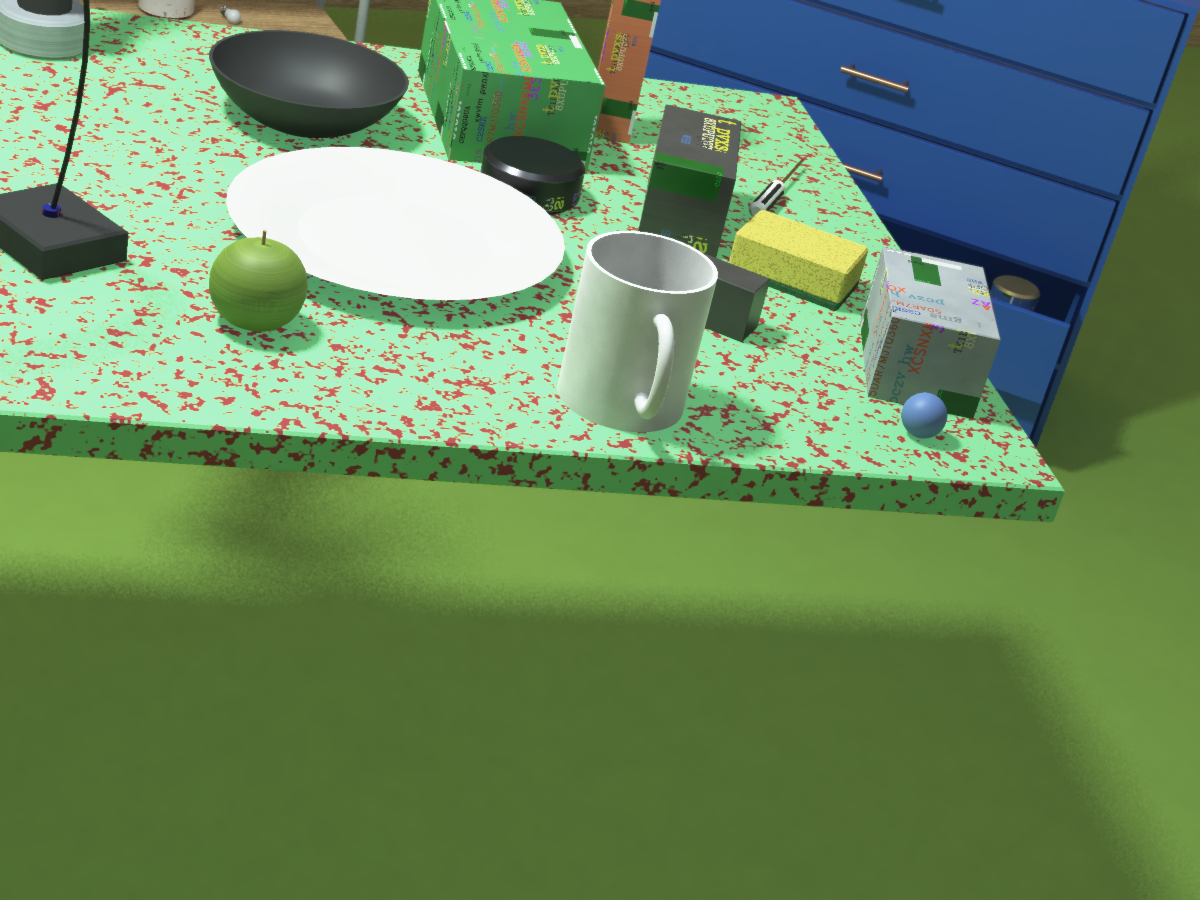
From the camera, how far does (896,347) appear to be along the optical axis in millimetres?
1375

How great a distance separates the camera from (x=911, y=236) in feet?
10.43

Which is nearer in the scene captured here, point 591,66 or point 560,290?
point 560,290

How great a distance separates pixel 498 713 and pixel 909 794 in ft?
1.65

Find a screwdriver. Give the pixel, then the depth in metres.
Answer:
(771,193), 1.652 metres

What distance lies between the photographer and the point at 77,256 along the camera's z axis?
1.31 m

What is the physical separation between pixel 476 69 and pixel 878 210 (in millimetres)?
1524

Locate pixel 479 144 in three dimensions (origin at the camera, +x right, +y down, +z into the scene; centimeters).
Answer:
(-10.2, -25.8, 161.3)

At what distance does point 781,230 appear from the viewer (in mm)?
1537

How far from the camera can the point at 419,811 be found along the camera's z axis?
209.1 centimetres

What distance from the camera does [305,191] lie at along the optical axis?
1486 millimetres

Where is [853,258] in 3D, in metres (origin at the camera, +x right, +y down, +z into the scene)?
(0.202, -0.152, 1.518)

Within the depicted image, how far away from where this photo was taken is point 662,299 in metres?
1.24

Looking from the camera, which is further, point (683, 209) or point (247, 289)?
point (683, 209)

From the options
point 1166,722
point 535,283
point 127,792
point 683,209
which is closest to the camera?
point 535,283

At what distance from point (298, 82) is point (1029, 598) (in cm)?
146.1

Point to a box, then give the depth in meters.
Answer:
(508, 76), 1.585 meters

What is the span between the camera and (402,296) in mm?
1341

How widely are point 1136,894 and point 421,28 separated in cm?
267.2
